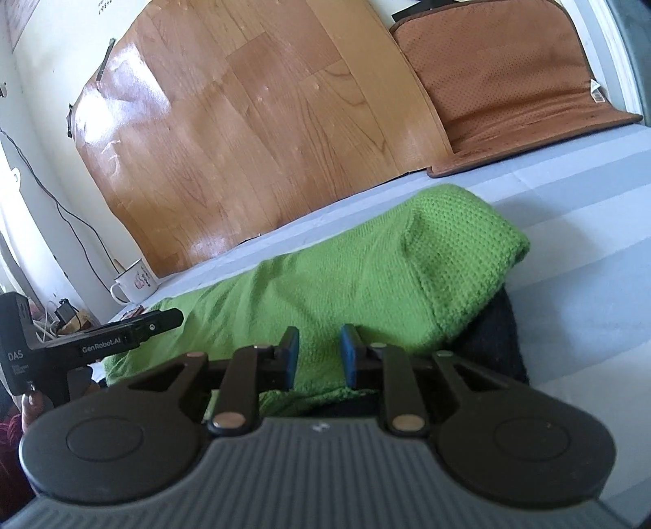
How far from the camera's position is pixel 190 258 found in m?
0.653

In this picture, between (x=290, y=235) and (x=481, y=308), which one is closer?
(x=481, y=308)

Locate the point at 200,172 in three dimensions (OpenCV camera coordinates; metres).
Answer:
(-0.234, -0.176, 0.531)

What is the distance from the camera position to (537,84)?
29.6cm

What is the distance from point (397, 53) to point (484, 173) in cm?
20.5

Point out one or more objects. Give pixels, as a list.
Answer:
- sock (346, 277)

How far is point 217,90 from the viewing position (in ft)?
1.424

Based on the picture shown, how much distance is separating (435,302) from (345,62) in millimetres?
398

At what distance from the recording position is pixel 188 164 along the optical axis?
0.526m

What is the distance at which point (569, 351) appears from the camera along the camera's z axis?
106mm

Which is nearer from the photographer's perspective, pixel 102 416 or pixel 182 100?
pixel 102 416

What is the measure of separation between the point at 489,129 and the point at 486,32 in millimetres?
148

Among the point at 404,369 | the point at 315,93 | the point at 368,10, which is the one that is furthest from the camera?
the point at 315,93

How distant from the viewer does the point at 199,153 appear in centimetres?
50.9

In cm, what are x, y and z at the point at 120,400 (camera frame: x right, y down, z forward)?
(-4.8, 3.2, 5.5)

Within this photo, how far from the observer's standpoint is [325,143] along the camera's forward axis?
445 mm

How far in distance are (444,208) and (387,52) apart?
336 mm

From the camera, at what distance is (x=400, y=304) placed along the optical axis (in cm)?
12.3
